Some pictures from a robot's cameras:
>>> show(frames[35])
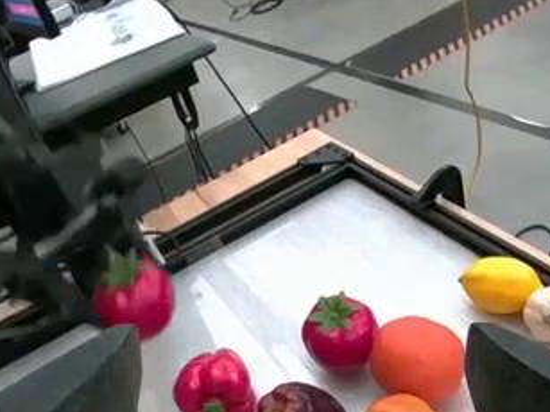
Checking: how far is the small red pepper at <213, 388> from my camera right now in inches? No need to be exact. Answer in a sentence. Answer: The photo places the small red pepper at <213, 388> at a depth of 20 in.
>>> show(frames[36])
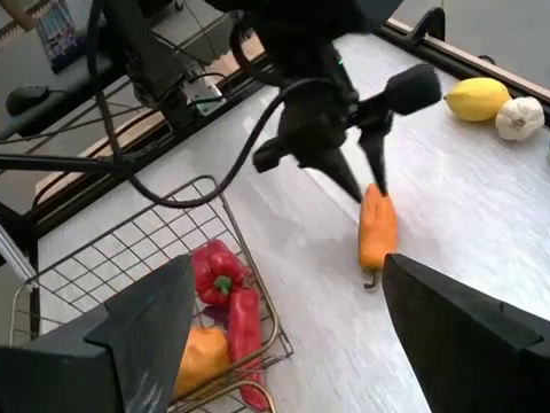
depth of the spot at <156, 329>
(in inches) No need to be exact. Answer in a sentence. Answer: The range from the camera to the spot at <156, 329> is 3 in.
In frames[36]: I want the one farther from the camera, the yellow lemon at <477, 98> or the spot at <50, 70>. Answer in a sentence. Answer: Of the pair the yellow lemon at <477, 98> and the spot at <50, 70>, the one farther out is the spot at <50, 70>.
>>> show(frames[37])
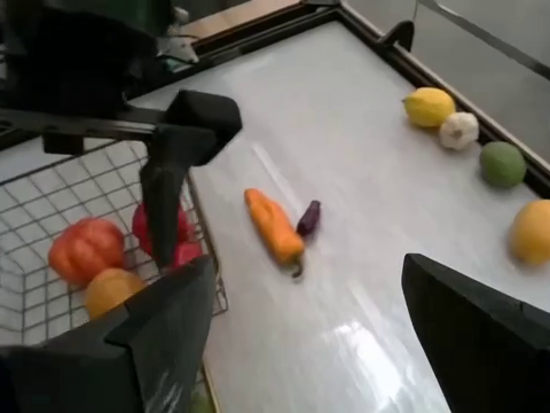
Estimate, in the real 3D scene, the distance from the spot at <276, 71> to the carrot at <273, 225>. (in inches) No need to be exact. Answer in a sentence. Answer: The spot at <276, 71> and the carrot at <273, 225> are 14 in apart.
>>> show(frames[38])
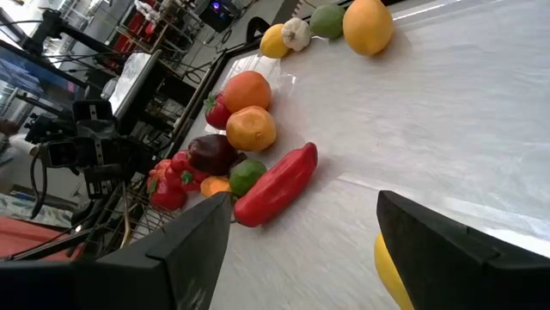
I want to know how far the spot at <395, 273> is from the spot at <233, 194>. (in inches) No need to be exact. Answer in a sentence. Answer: The spot at <395, 273> and the spot at <233, 194> are 10 in apart.
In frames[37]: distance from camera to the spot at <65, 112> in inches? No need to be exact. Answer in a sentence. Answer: Looking through the camera, the spot at <65, 112> is about 8 in away.
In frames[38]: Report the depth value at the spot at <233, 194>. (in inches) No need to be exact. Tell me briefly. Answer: The spot at <233, 194> sits 15 in from the camera.
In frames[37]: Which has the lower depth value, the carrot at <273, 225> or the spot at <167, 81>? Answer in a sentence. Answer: Comparing the carrot at <273, 225> with the spot at <167, 81>, the nearer to the camera is the carrot at <273, 225>.
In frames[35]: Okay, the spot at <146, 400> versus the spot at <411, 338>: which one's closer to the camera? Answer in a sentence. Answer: Weighing the spot at <146, 400> against the spot at <411, 338> for camera distance, the nearer is the spot at <411, 338>.
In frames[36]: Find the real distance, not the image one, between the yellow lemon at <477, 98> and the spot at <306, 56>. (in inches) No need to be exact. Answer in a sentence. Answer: A straight line from the yellow lemon at <477, 98> to the spot at <306, 56> would be 10 in long.
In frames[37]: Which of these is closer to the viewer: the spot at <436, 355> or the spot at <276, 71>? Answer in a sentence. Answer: Looking at the spot at <436, 355> and the spot at <276, 71>, what sits nearer the lens is the spot at <436, 355>.
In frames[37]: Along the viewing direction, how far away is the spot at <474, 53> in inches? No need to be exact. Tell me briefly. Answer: The spot at <474, 53> sits 84 in from the camera.
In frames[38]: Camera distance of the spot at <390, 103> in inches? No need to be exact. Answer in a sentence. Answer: The camera sees the spot at <390, 103> at a depth of 11 in.
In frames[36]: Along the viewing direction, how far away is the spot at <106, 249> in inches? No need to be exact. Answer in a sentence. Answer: The spot at <106, 249> has a depth from the camera of 24 in.
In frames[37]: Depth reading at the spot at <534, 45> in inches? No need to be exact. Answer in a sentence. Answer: From where the picture was taken, the spot at <534, 45> is about 82 in away.
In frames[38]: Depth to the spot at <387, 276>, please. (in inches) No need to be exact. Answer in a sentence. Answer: Looking through the camera, the spot at <387, 276> is about 7 in away.
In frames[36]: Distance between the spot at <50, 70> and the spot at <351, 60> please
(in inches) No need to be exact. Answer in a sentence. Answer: In the real scene, the spot at <50, 70> and the spot at <351, 60> are separated by 30 in, point to point.
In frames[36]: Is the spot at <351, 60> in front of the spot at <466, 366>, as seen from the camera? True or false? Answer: false
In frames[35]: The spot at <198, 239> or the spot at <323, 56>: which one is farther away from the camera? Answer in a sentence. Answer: When the spot at <198, 239> and the spot at <323, 56> are compared by camera distance, the farther is the spot at <323, 56>.
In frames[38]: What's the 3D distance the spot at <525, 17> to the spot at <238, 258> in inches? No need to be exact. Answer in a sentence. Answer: The estimated distance from the spot at <238, 258> to the spot at <525, 17> is 14 in.
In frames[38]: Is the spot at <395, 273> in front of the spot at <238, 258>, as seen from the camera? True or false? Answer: true
